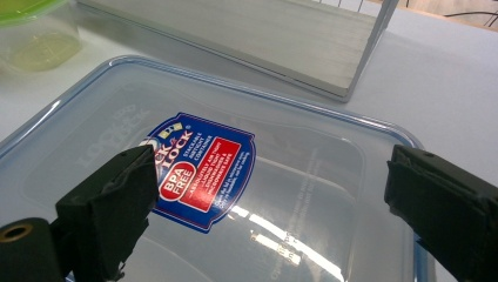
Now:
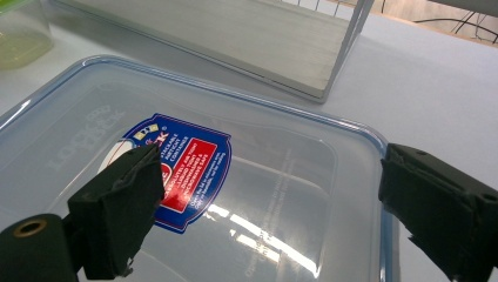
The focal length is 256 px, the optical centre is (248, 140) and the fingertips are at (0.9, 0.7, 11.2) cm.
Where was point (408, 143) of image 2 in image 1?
[440, 144]
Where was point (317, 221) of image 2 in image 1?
[345, 225]
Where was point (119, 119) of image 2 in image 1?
[144, 118]
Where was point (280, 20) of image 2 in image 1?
[302, 18]
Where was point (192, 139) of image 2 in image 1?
[215, 138]
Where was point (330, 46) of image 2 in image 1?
[354, 43]
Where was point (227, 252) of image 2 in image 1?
[251, 253]
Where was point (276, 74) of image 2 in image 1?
[298, 73]
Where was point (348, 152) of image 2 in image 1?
[375, 152]
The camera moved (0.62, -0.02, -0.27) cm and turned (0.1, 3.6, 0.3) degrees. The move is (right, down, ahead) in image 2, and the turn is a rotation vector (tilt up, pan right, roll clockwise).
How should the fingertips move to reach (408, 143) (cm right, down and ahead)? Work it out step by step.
Match in image 1: (440, 144)
Lens distortion: small
Without the rotation = (440, 144) rotated by (-0.1, -3.6, -0.3) degrees = (416, 143)
Parallax in x = 416 − 408 = 8 px, too small to triangulate
Depth by eye ≈ 22.8 cm
Right of the camera = (x − centre x) × depth ÷ focal length = (408 − 248) × 22.8 ÷ 256 = 14.2 cm
Down from the camera = (y − centre y) × depth ÷ focal length = (143 − 140) × 22.8 ÷ 256 = 0.3 cm
Offset = (right, down, depth) − fingertips = (14.2, 0.3, 22.8) − (0.9, 0.7, 11.2) = (13.3, -0.4, 11.6) cm
Would closing now pinch that exact spot? no
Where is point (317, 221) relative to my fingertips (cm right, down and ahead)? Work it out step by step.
Match in image 1: (345, 225)
Lens distortion: small
Without the rotation = (345, 225) rotated by (-0.1, -3.6, -0.3) degrees = (327, 223)
Parallax in x = 327 − 317 = 10 px
Pixels from centre = 327 − 248 = 79 px
Depth = (focal length × move right − pixels from centre × move ahead) ÷ parallax = (256 × 0.62 − 79 × (-0.27)) ÷ 10 = (158.72 − (-21.33)) ÷ 10 = 180.05 ÷ 10 = 18.0 cm
Right of the camera = (x − centre x) × depth ÷ focal length = (317 − 248) × 18.0 ÷ 256 = 4.9 cm
Down from the camera = (y − centre y) × depth ÷ focal length = (221 − 140) × 18.0 ÷ 256 = 5.7 cm
Offset = (right, down, depth) − fingertips = (4.9, 5.7, 18.0) − (0.9, 0.7, 11.2) = (4.0, 5.0, 6.8) cm
Would closing now pinch that exact spot? no
